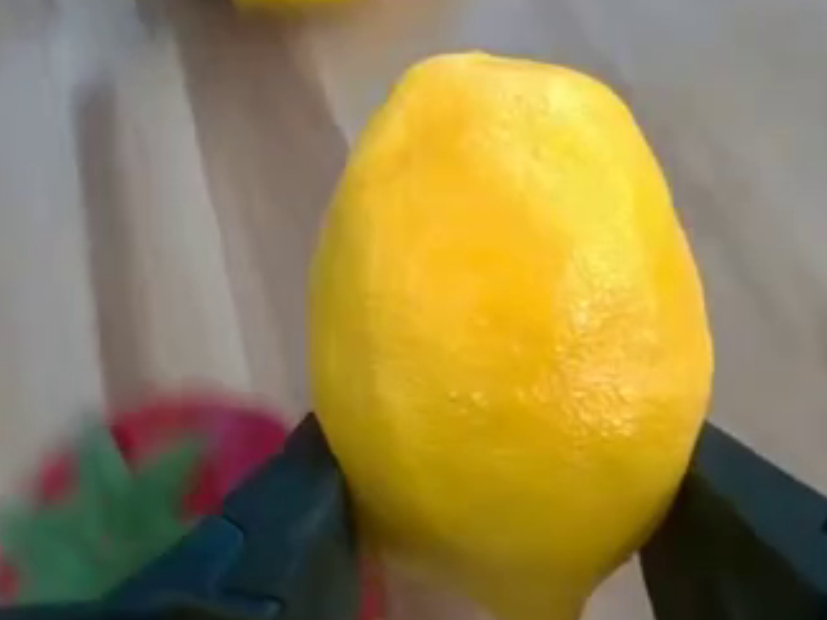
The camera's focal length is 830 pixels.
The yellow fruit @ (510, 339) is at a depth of 7.8cm.
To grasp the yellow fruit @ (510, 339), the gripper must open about 4.3cm.
